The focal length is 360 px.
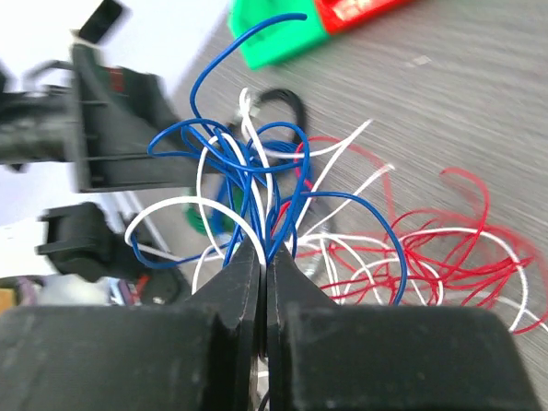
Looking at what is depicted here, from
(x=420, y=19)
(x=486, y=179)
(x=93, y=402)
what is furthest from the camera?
(x=420, y=19)

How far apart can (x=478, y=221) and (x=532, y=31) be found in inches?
7.07

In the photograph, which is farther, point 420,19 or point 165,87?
point 165,87

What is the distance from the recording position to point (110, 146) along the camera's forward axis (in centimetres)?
25.3

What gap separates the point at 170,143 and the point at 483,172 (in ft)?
0.842

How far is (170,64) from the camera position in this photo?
0.723 metres

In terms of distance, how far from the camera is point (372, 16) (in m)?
0.422

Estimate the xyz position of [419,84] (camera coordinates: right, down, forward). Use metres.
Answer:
(0.150, -0.125, 0.369)

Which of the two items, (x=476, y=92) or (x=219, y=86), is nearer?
(x=476, y=92)

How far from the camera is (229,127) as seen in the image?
0.517 m

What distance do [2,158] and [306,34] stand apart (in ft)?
1.157

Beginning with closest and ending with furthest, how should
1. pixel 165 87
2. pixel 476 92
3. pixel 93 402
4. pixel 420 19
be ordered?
pixel 93 402 < pixel 476 92 < pixel 420 19 < pixel 165 87

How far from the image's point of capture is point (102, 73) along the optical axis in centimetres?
24.6

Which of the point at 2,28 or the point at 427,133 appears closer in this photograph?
the point at 427,133

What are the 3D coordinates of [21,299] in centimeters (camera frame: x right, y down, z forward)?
(-54.1, 20.0, 76.2)

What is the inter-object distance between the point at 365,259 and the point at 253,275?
10.50 inches

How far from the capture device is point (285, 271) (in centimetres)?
10.2

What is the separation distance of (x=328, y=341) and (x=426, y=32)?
0.429 metres

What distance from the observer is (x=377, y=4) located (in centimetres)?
39.5

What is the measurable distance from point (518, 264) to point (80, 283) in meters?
0.679

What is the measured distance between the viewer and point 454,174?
319 millimetres

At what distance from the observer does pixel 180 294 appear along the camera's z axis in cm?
49.1

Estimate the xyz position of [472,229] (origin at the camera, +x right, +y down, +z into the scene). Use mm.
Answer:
(163, 20, 296)
